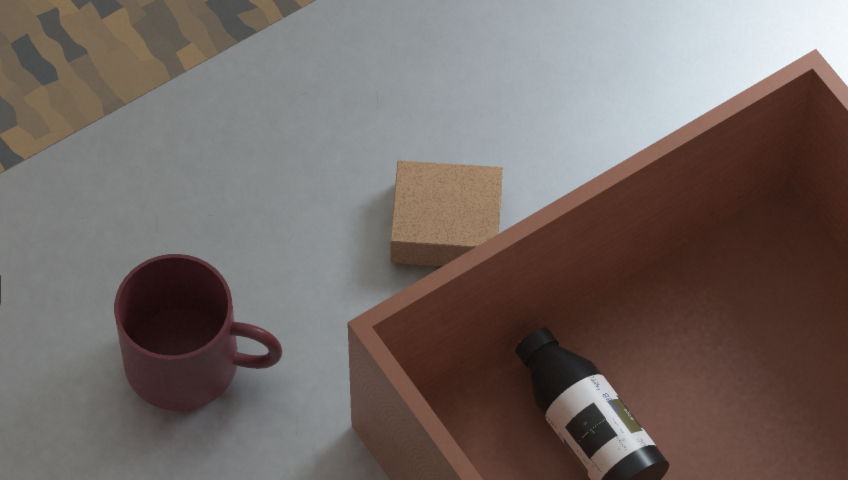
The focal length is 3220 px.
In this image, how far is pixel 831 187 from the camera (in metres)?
2.39

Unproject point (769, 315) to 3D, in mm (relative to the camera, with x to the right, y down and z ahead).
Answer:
(257, 56, 2400)

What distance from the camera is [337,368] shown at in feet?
7.81

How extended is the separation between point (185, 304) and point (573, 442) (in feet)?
1.02

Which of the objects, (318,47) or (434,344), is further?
(318,47)

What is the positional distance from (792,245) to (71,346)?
1.789 feet

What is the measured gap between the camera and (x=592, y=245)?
2326 mm

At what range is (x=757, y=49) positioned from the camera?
2.51 metres

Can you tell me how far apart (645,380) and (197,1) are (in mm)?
1362

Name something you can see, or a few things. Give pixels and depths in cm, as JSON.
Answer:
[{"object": "mug", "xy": [182, 333], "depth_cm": 239.0}]

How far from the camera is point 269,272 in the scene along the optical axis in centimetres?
241.9

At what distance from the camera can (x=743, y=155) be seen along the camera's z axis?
236.0 cm

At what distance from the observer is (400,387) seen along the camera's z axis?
2186 mm

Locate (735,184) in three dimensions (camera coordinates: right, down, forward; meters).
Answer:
(0.231, -0.041, 2.395)

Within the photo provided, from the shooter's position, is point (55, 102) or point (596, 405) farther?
point (55, 102)

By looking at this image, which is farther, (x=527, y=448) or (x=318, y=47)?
(x=318, y=47)

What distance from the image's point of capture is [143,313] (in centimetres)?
238.1

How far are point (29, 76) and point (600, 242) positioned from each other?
1374 millimetres
